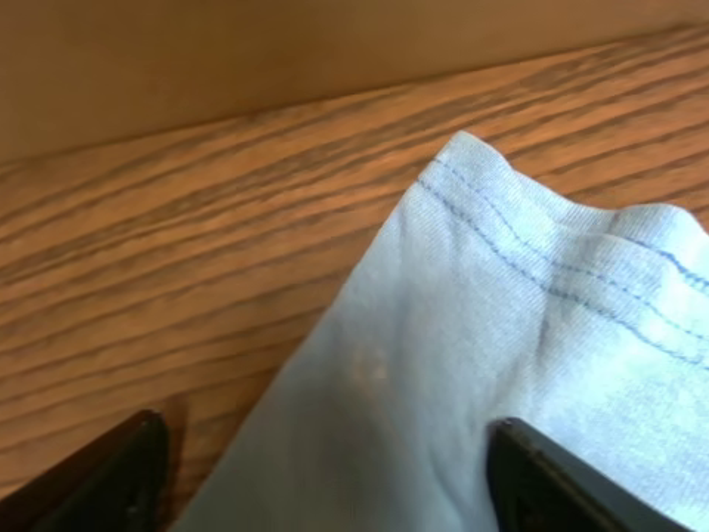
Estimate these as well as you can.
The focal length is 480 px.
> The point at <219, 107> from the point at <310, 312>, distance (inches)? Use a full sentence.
A straight line from the point at <219, 107> to the point at <310, 312> would be 2.4 inches long.
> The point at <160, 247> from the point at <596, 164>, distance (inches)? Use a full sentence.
A straight line from the point at <160, 247> to the point at <596, 164> would be 4.4 inches long.
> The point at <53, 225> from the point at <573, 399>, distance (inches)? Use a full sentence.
A straight line from the point at <53, 225> to the point at <573, 399> would be 5.3 inches long.
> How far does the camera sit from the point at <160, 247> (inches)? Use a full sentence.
The depth of the point at <160, 247> is 4.7 inches.
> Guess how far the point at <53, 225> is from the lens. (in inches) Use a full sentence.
From where the picture was taken, the point at <53, 225> is about 4.8 inches away.
